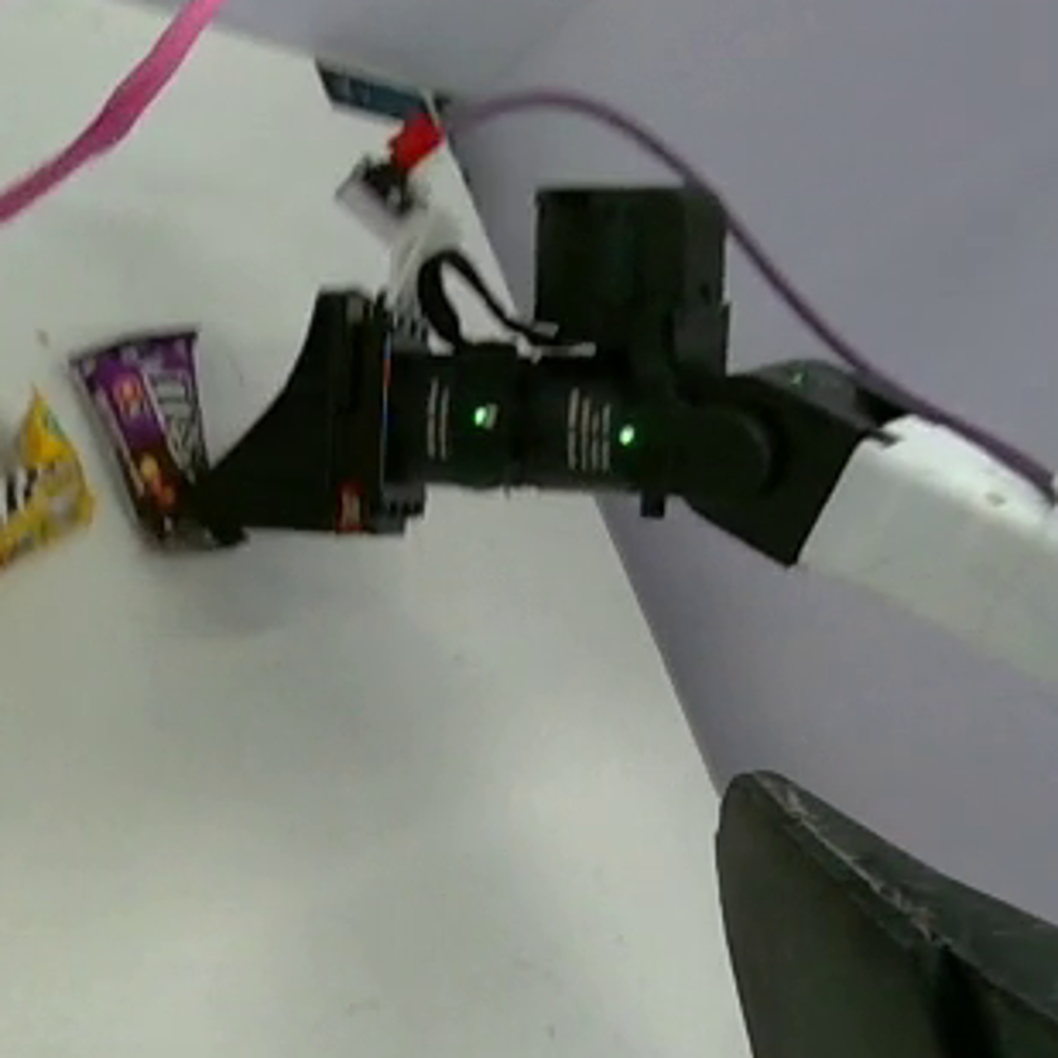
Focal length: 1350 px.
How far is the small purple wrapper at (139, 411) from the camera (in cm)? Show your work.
Actual size ≈ 9.3 cm
Opposite edges: (132, 336), (152, 537)
Apparent size = √((152 - 132)² + (537 - 336)²) = 202 px
Depth = focal length · actual size / apparent size = 1350 · 9.3 / 202 = 62.2 cm
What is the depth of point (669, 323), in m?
0.50
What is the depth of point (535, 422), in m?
0.53
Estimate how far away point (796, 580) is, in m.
0.86
